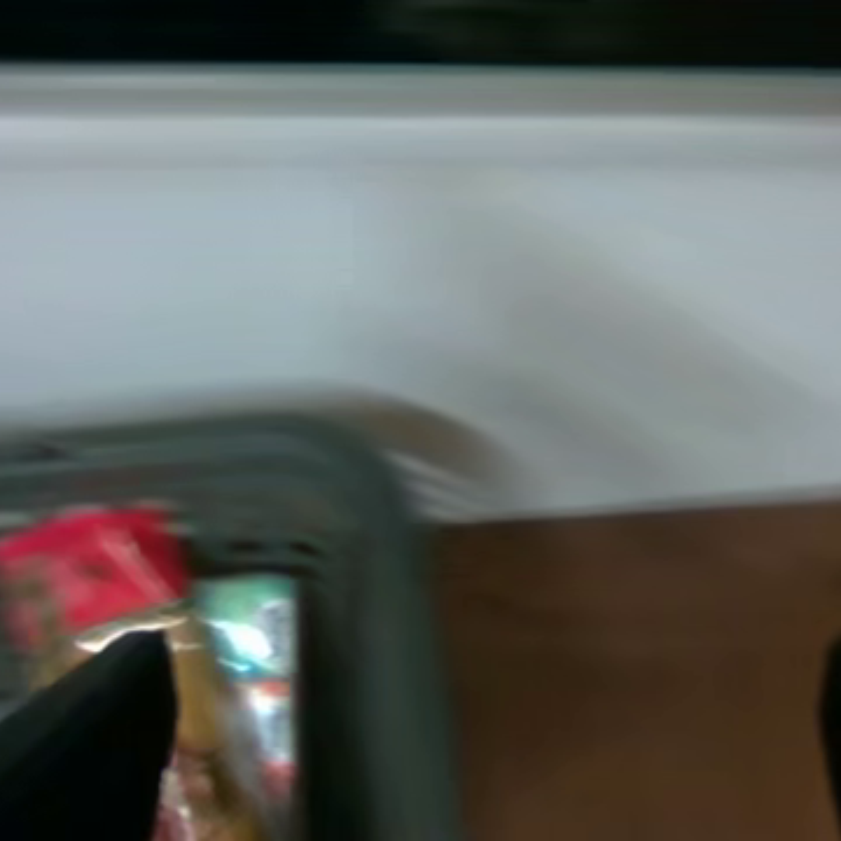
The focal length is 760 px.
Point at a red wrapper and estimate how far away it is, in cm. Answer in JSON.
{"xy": [82, 573], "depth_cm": 37.2}
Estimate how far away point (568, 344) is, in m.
0.514
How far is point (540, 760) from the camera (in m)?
0.551
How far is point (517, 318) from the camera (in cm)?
48.7
